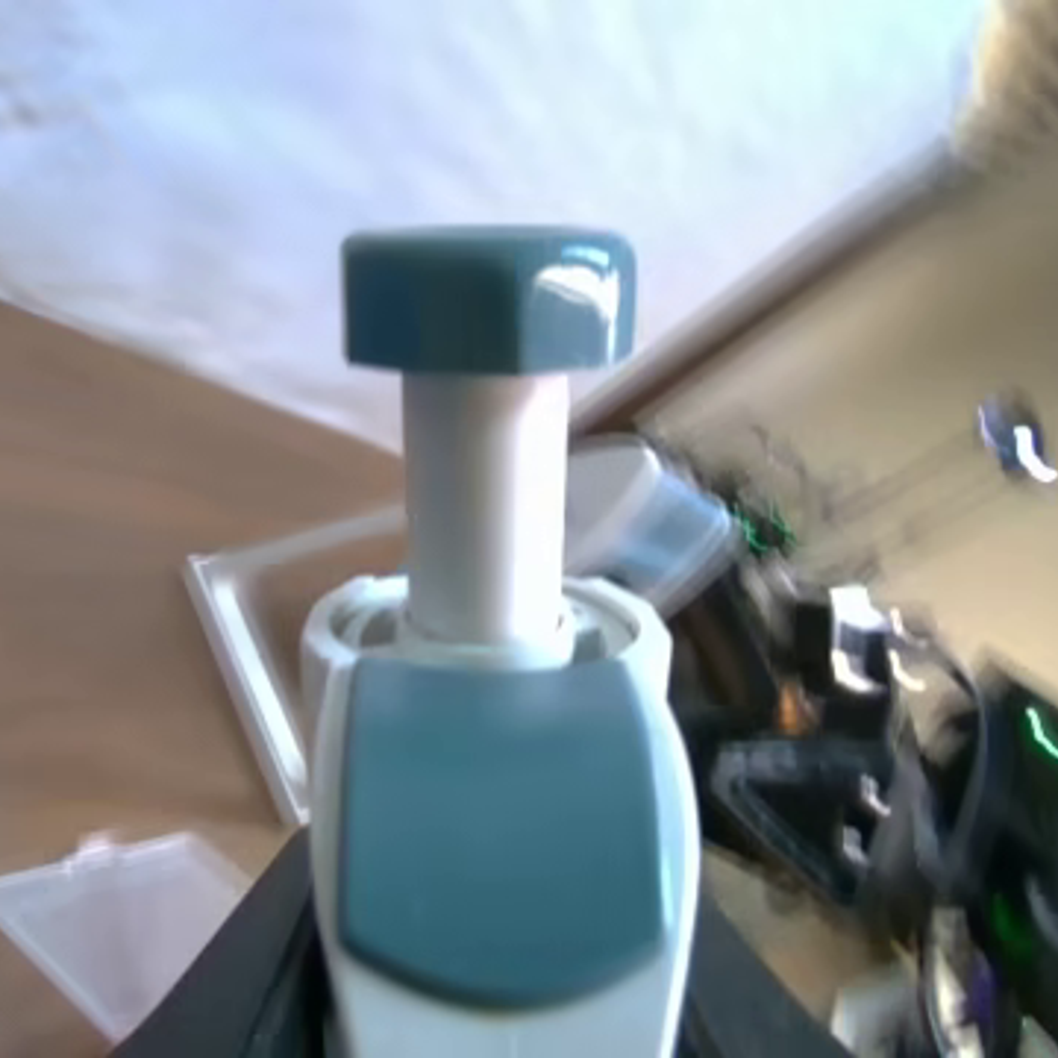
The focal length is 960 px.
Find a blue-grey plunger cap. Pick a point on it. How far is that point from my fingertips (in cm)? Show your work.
Where the fingertips would meet: at (450, 886), depth ≈ 9.6 cm
Blue-grey plunger cap: at (471, 298), depth ≈ 6.7 cm
Ahead = object depth - fingertip depth = 6.7 - 9.6 = -2.9 cm
Right of the fingertips ≈ 0.1 cm
Down from the fingertips ≈ -5.2 cm
Distance = sqrt(ahead^2 + right^2 + down^2) = sqrt((-2.9)^2 + 0.1^2 + (-5.2)^2) = 6.0 cm
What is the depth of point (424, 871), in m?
0.064
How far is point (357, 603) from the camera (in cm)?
8.5
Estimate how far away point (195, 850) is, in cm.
46.3
